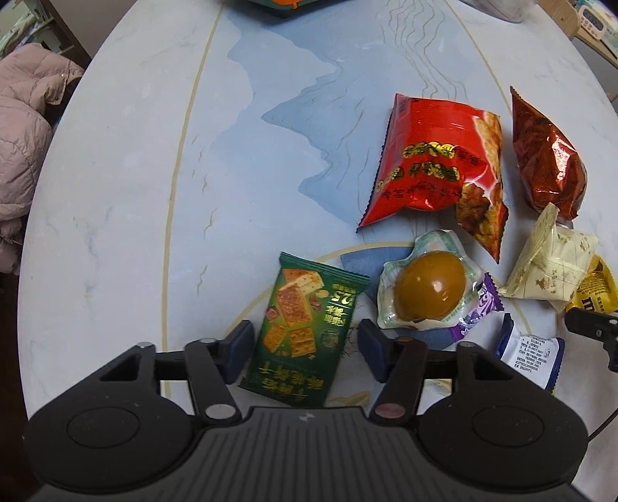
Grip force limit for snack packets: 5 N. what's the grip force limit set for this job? The grip force limit is 5 N.
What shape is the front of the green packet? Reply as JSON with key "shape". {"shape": "rectangle"}
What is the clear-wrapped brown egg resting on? the pale table
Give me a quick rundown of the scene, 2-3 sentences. A black two-finger gripper is over a pale marble-patterned table, with a green packet between its fingers. Several other wrapped snacks are grouped on the right side of the table. A light pink puffy jacket is visible off the table at the left.
What's the distance from my viewpoint to the surface at (339, 275)? 16.6 cm, roughly.
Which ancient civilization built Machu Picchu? The Inca
